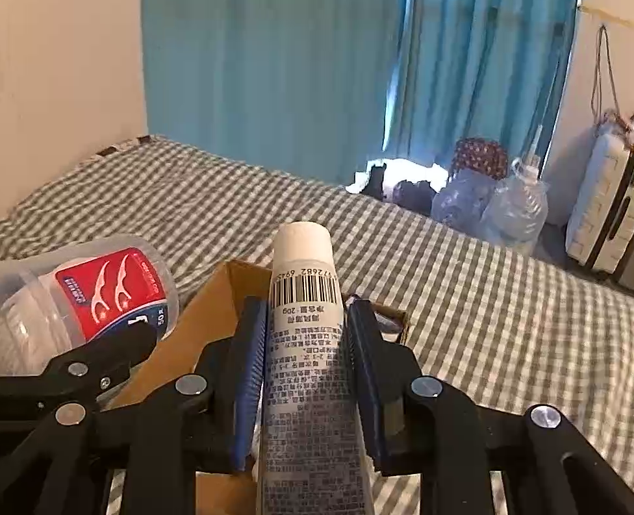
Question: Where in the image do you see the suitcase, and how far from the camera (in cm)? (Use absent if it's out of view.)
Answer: (609, 198), 133 cm

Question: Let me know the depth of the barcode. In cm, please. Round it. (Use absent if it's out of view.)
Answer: 12

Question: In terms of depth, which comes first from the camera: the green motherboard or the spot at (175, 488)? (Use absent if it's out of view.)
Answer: absent

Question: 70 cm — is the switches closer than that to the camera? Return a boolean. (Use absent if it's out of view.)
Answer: absent

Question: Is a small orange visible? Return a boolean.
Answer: False

